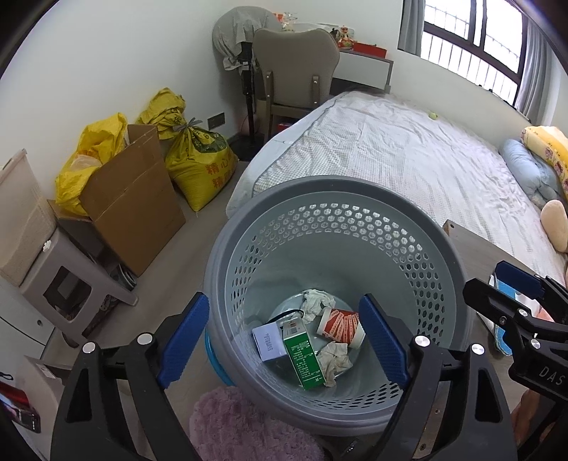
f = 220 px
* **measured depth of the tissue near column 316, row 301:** 404 mm
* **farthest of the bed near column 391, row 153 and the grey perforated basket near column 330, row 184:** the bed
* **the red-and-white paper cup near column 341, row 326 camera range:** 336 mm
